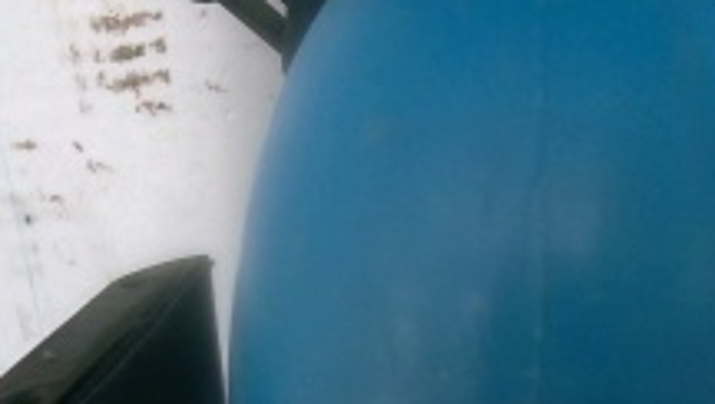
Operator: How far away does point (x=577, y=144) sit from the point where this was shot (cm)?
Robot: 6.7 cm
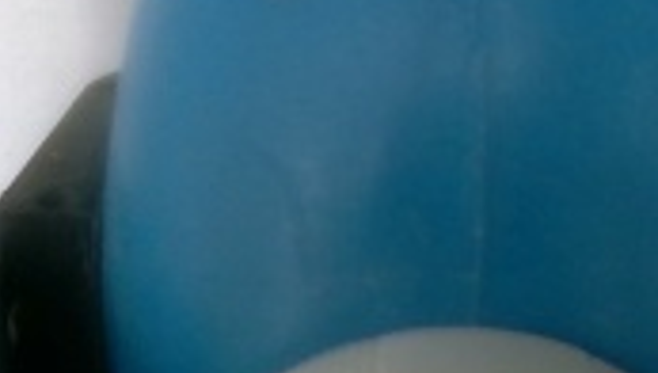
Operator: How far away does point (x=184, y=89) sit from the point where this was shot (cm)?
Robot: 6.9 cm
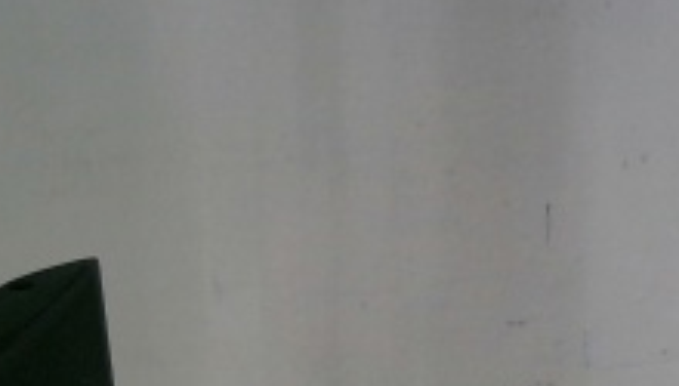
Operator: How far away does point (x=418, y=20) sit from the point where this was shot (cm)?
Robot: 24.5 cm
